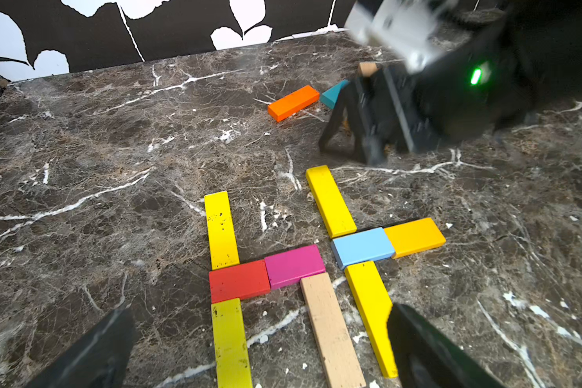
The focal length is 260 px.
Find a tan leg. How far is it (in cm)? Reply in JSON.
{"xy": [330, 332], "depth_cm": 24.0}
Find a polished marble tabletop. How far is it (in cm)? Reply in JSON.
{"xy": [91, 183], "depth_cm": 36.5}
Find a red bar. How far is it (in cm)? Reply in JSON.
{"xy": [239, 280], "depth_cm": 26.9}
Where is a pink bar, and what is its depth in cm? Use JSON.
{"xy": [293, 265], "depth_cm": 27.7}
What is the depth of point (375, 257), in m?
0.281
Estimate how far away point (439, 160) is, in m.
0.373
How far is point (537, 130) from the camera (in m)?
0.401
